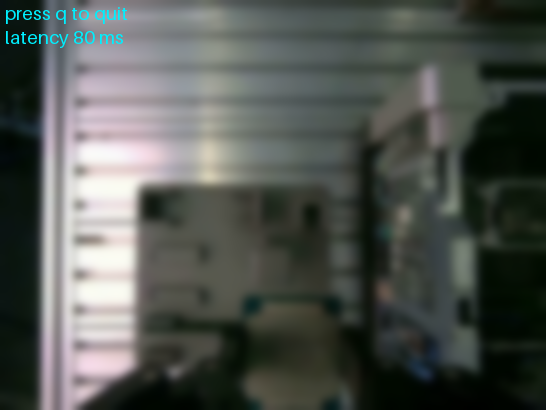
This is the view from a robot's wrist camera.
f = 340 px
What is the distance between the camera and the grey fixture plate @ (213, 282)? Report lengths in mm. 380 millimeters.
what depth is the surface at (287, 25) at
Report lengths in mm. 398 millimeters.
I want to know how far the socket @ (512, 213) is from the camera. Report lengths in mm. 375 millimeters.
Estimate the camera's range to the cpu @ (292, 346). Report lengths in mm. 150 millimeters.
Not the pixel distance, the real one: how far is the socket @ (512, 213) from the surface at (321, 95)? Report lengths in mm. 254 millimeters.
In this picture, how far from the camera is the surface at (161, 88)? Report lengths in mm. 392 millimeters.
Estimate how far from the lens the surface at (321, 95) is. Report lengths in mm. 394 millimeters.
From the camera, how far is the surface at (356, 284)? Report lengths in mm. 389 millimeters.
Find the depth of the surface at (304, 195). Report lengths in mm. 386 millimeters.
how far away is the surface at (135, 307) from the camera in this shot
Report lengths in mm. 377 millimeters.
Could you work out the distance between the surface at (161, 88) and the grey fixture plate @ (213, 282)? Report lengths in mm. 232 millimeters.
